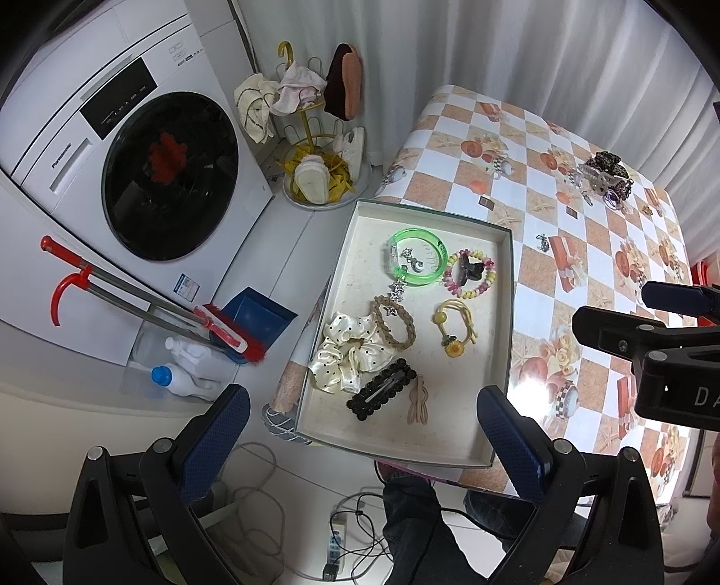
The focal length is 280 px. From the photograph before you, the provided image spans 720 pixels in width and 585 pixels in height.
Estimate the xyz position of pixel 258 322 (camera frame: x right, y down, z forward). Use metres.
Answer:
(-0.369, 0.055, 0.936)

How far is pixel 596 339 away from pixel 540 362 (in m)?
0.238

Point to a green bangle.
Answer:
(419, 263)

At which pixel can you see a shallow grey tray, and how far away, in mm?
(502,324), 301 mm

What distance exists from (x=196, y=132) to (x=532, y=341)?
901 millimetres

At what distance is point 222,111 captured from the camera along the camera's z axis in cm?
61.0

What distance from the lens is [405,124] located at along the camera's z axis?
0.854m

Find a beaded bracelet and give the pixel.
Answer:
(470,275)

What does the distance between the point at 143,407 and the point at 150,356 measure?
1.043ft

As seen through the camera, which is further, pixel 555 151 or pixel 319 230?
pixel 319 230

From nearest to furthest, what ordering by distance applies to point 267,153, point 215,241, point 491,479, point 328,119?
point 491,479, point 215,241, point 328,119, point 267,153

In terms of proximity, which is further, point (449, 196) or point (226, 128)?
point (226, 128)

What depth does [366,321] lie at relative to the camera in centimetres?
29.9

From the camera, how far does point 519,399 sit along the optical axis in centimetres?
28.5

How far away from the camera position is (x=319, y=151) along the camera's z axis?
1073 mm

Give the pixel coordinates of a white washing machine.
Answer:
[135, 158]

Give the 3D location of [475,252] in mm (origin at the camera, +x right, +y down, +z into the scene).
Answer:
(147, -72, 339)

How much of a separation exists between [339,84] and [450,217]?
0.635m

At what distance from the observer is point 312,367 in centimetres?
25.5

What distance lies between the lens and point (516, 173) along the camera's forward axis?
40.0 cm

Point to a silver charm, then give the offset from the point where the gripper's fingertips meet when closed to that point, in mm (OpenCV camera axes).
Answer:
[542, 242], offset (274, -134, 221)

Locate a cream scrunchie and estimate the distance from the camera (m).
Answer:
[344, 356], 0.298 m

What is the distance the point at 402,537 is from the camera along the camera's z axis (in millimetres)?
364
